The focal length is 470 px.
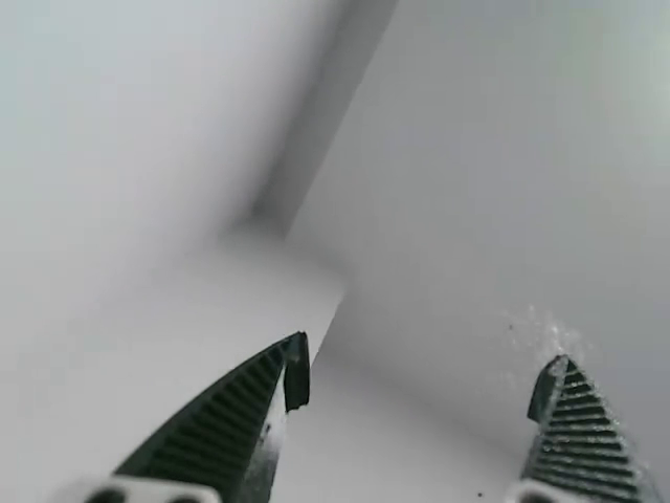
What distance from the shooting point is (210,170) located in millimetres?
769

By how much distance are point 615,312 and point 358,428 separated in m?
0.595

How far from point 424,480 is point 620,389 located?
476 millimetres

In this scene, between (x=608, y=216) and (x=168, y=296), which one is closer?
(x=168, y=296)

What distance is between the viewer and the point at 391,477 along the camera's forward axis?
38.64 inches

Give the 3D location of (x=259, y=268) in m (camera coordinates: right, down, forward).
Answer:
(-0.185, 0.037, 1.016)

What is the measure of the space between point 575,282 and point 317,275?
560 millimetres

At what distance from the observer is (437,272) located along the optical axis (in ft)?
3.523

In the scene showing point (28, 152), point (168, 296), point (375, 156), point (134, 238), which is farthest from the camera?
point (375, 156)

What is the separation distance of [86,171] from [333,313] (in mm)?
623

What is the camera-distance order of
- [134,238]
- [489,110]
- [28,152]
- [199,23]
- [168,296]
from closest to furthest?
[28,152], [199,23], [134,238], [168,296], [489,110]

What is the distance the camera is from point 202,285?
88.6 cm

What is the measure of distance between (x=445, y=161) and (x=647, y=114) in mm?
362

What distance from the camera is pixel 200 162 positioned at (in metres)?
0.723

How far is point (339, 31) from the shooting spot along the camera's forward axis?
94.4 cm

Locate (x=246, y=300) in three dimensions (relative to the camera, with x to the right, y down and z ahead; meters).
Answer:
(-0.191, 0.094, 0.915)

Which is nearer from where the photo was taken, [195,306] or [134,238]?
[134,238]

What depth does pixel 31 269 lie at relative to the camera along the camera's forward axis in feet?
1.677

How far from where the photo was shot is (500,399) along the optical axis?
1140 mm

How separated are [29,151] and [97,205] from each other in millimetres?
142

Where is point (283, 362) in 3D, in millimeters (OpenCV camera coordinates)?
(-14, 26, 111)

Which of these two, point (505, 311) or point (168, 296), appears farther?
point (505, 311)

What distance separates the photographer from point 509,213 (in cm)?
97.7
